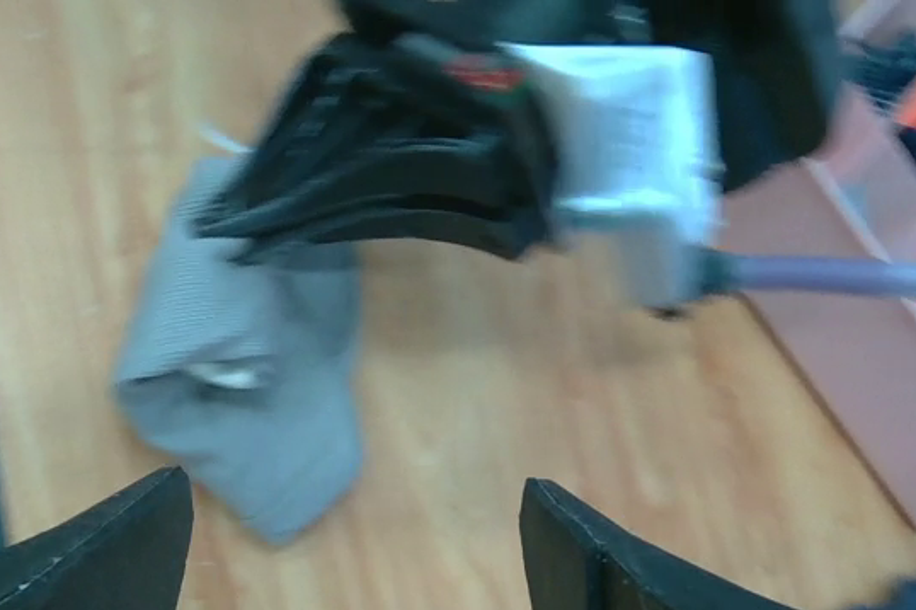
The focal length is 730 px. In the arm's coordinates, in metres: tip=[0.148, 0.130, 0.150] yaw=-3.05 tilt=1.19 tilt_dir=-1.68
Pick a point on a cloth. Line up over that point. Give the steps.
Cloth: at (242, 341)
Spot straight below the gripper: (197, 544)
Error right in the picture ≈ 0.001 m
Error up in the picture ≈ 0.065 m
Picture right, in the arm's axes = (cos(yaw), sin(yaw)) = (cos(-3.05), sin(-3.05)) = (-0.996, -0.091)
Picture up, in the arm's axes = (-sin(yaw), cos(yaw)) = (0.091, -0.996)
Move = error right × picture right + error up × picture up = 0.001 × (-0.996, -0.091) + 0.065 × (0.091, -0.996) = (0.005, -0.065) m
New position = tip + move = (0.148, 0.130) + (0.005, -0.065) = (0.153, 0.065) m
Distance to move = √(0.005² + (-0.065)²) = 0.065 m
Lined up before the move (within 0.02 m)? 0.065 ≥ 0.02, so no
